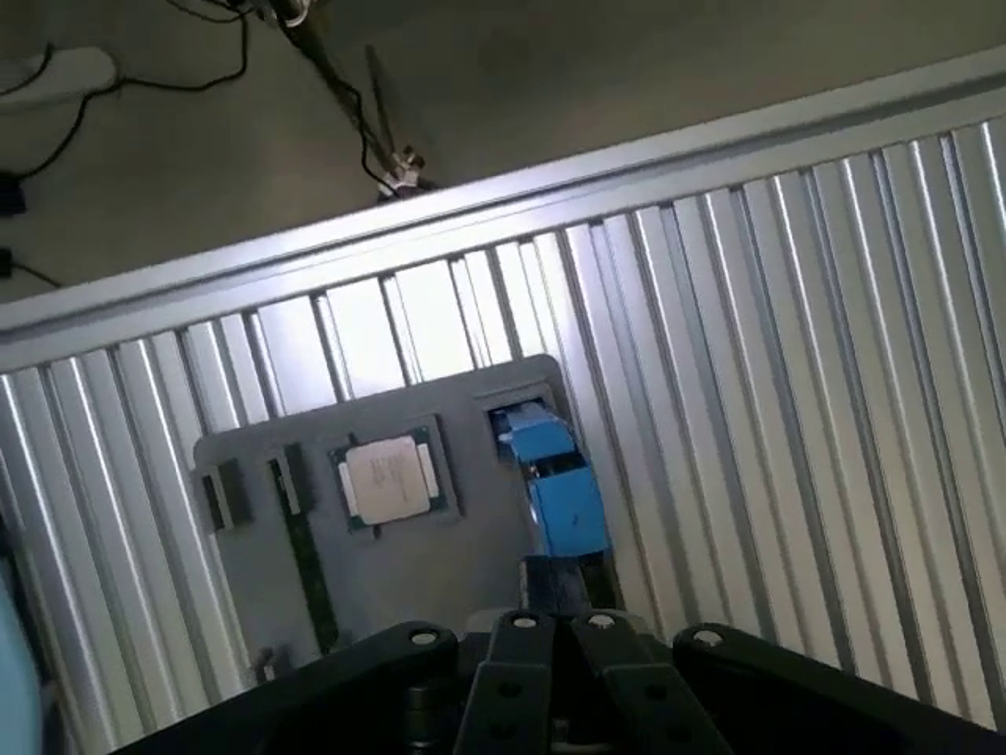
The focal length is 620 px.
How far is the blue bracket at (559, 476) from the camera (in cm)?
18.4
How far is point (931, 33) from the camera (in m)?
1.15
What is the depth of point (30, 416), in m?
0.34
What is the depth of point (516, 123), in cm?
113.8
